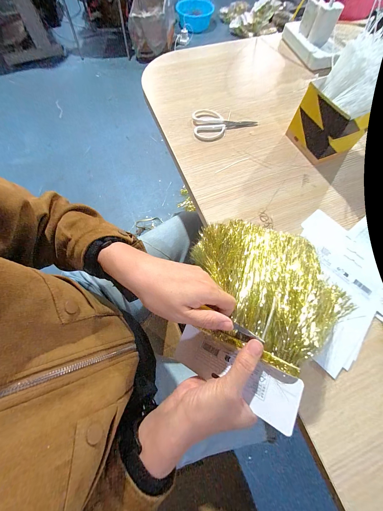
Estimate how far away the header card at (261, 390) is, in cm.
25.5
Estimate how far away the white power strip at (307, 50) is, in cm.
56.2
